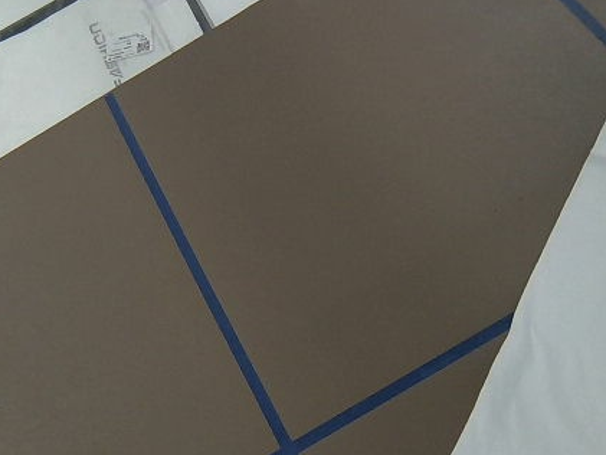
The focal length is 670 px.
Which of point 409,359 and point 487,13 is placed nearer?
point 409,359

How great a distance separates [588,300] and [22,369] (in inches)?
18.36

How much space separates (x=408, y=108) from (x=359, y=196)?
93mm

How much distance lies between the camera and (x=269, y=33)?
2.181 ft

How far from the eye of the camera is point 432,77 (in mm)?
608

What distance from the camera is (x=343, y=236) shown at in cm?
56.2

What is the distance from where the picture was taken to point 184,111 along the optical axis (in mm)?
648

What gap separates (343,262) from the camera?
0.553m

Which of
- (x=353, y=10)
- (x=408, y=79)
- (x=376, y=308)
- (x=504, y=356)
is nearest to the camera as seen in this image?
(x=504, y=356)

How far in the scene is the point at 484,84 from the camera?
594 mm

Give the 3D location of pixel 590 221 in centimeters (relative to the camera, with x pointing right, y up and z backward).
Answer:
(22.2, 0.5, -52.5)

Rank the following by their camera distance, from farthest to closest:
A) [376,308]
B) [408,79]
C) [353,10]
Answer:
[353,10]
[408,79]
[376,308]

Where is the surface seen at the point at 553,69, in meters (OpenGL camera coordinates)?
(0.213, 0.133, -0.586)

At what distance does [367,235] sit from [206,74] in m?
0.238

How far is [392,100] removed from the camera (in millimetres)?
606

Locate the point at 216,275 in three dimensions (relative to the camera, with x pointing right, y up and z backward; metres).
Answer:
(-0.074, -0.041, -0.571)

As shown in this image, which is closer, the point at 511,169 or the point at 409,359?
the point at 409,359

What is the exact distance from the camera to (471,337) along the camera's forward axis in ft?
1.662

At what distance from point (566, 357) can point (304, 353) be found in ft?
0.639

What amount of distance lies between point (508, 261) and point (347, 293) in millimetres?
128

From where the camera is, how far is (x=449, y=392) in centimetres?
49.3

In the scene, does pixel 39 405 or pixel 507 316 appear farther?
pixel 39 405

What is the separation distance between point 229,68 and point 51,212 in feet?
0.719
